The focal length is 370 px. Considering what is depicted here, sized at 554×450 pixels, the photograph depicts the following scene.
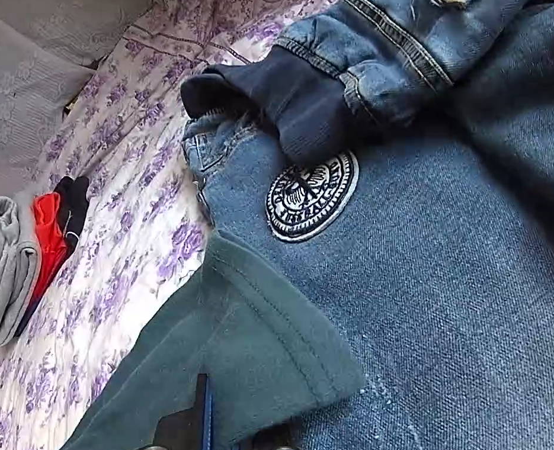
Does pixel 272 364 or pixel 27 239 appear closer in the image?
pixel 272 364

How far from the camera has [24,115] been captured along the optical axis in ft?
2.104

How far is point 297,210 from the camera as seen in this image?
0.511ft

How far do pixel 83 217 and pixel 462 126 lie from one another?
0.579 metres

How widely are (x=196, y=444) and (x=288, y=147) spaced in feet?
0.419

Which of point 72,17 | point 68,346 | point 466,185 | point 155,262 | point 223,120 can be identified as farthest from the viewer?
point 72,17

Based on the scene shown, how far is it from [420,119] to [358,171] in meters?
0.035

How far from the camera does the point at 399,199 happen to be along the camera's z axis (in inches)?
4.81

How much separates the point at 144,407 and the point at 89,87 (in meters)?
0.718

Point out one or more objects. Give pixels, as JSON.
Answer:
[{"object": "teal pants", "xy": [263, 358]}]

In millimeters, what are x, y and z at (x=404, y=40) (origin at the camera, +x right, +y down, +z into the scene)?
(58, -83, 140)

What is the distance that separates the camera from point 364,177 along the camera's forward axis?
14.0 cm

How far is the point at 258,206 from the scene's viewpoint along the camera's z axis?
0.186 m

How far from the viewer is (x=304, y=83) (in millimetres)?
178

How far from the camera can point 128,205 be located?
1.233 feet

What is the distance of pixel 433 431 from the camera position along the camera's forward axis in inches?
2.83

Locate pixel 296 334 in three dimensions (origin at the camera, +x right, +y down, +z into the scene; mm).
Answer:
(6, 31, 100)
